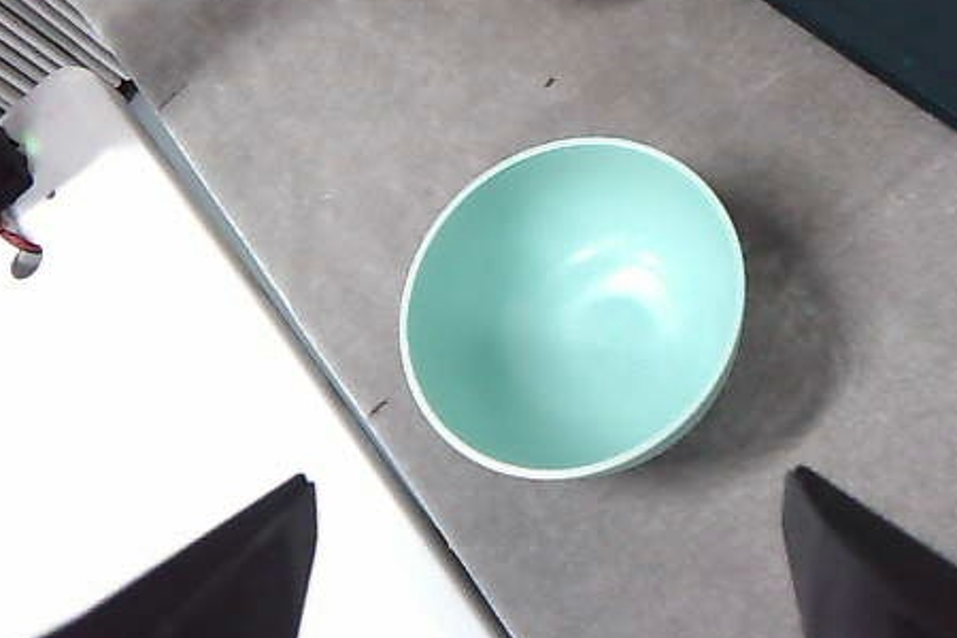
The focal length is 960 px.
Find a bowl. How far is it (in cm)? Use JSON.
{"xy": [575, 296], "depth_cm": 37.4}
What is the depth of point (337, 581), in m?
0.37
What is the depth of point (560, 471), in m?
0.30
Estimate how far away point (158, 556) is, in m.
0.40
